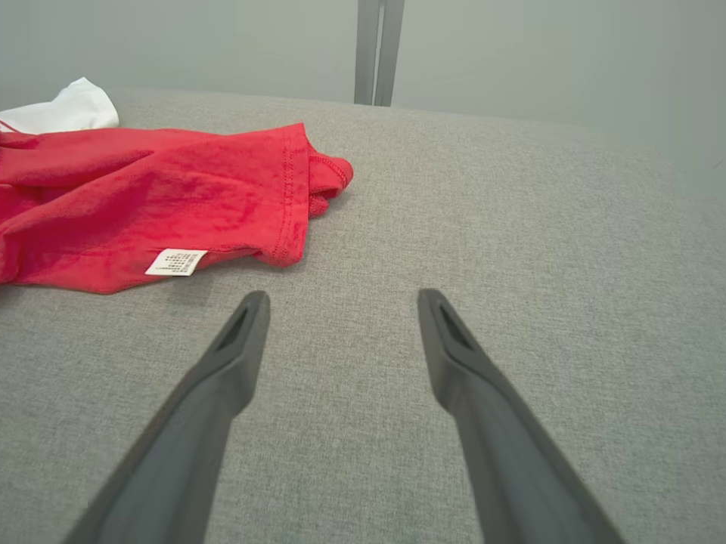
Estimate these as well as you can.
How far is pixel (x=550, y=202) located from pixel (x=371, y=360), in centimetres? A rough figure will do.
Around 22 cm.
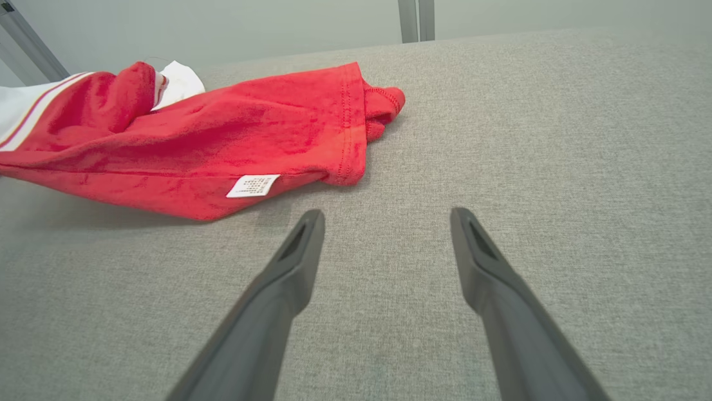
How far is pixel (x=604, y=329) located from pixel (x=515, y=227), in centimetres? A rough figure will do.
Around 7 cm.
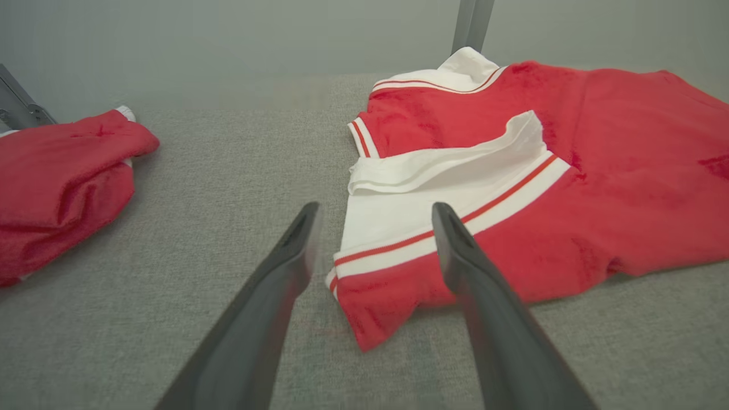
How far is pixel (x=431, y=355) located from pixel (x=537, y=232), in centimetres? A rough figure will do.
Around 9 cm.
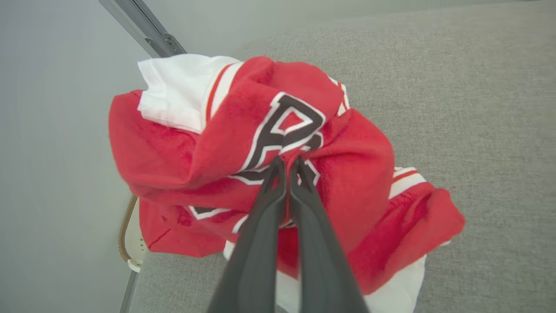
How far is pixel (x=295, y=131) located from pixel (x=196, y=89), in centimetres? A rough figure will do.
Around 8 cm.
